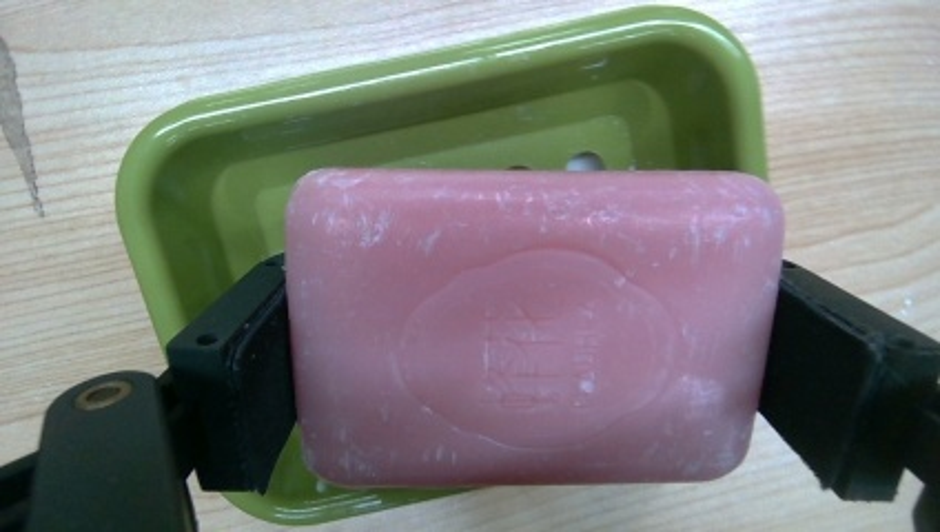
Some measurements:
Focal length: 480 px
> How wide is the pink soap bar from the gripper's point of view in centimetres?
4.7 cm
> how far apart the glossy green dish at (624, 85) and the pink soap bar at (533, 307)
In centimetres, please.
7.1 cm
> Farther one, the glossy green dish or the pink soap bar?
the glossy green dish
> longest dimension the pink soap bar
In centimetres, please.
7.2 cm
